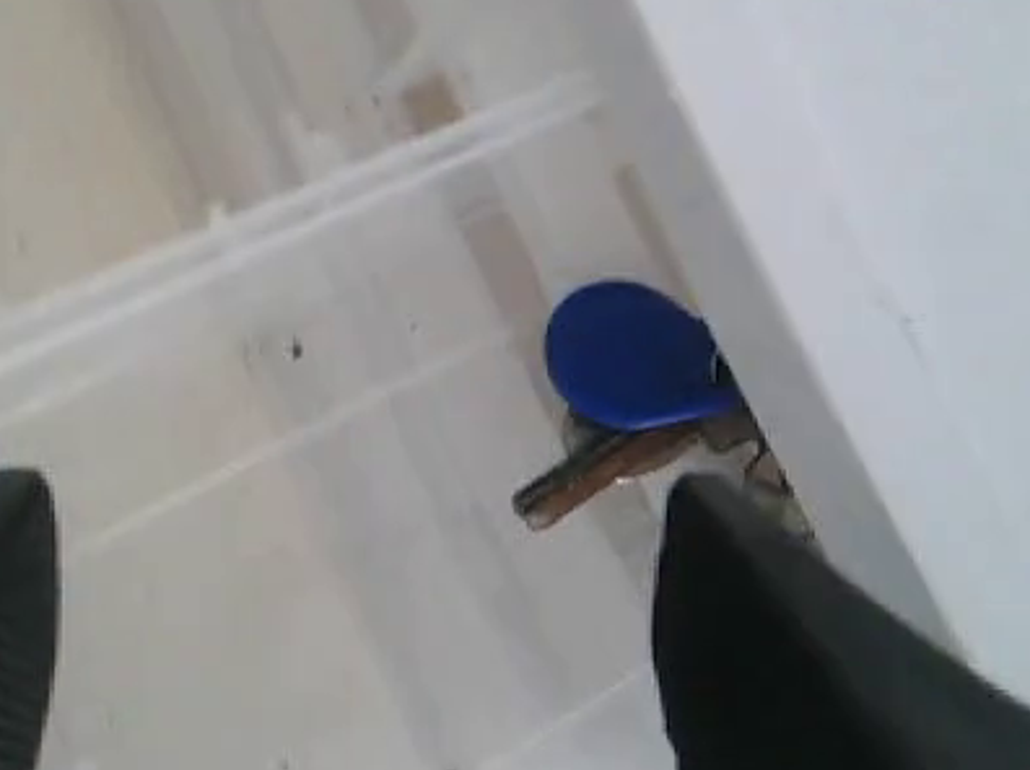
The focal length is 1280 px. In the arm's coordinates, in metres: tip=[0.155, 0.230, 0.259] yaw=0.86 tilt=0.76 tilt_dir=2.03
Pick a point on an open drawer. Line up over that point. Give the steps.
Open drawer: at (255, 234)
Spot straight below the gripper: (25, 620)
Gap right in the image ≈ 0.059 m
Gap up in the image ≈ 0.120 m
Image right, in the arm's axes = (cos(yaw), sin(yaw)) = (cos(0.86), sin(0.86)) = (0.652, 0.758)
Image up, in the arm's axes = (-sin(yaw), cos(yaw)) = (-0.758, 0.652)
Move = gap right · image right + gap up · image up = 0.059 · (0.652, 0.758) + 0.120 · (-0.758, 0.652) = (-0.052, 0.123) m
Goal = tip + move = (0.155, 0.230) + (-0.052, 0.123) = (0.103, 0.353) m
Distance to move = √((-0.052)² + 0.123²) = 0.134 m
Lined up before moving (within 0.02 m)? 0.134 ≥ 0.02, so no
